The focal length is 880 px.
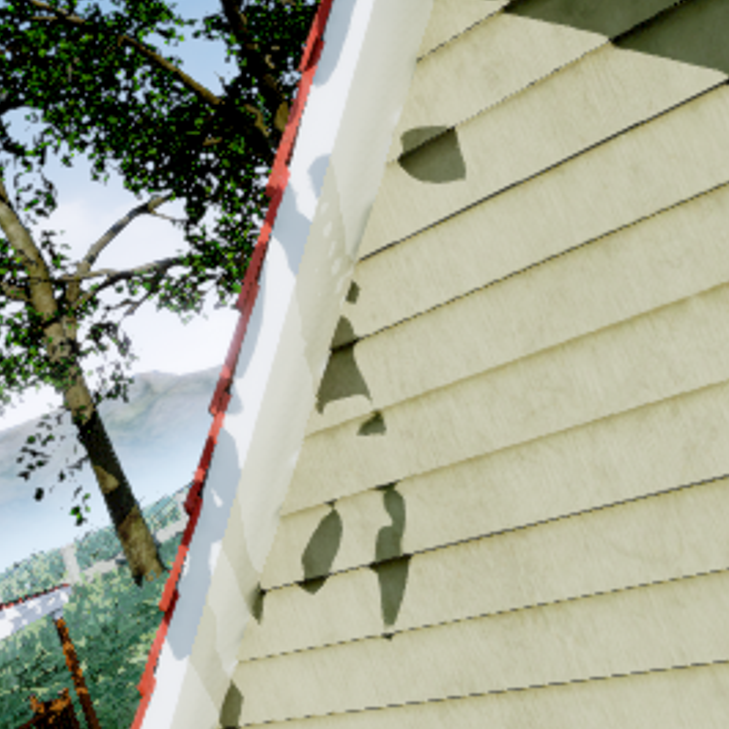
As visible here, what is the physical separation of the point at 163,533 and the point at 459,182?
46.3 metres

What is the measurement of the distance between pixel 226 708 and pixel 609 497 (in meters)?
2.12

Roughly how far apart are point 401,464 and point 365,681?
2.90 ft

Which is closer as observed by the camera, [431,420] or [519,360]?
[519,360]

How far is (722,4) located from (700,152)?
0.40m

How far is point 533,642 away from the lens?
9.90 ft

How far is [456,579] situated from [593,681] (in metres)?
0.54

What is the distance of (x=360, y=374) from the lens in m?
3.18

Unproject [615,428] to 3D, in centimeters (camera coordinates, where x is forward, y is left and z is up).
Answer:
(262, -76, -18)

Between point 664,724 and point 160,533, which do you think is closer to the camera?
point 664,724

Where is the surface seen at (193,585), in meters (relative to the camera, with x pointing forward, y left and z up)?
(3.53, 0.58, -0.75)

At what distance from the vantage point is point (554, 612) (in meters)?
2.94

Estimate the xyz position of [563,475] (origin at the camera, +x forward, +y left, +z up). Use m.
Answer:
(2.77, -0.63, -0.33)

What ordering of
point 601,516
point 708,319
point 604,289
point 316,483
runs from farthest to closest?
point 316,483
point 601,516
point 604,289
point 708,319

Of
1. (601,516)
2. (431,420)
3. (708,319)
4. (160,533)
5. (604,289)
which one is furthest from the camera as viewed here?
(160,533)

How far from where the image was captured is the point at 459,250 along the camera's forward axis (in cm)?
279

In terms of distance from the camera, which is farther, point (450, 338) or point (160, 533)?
point (160, 533)

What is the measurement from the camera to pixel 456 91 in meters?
2.64

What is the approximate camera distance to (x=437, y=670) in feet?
10.8

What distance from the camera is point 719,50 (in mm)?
2106

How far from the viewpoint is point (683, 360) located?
242cm

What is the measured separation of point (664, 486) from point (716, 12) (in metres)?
1.35

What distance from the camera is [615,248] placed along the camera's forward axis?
96.9 inches
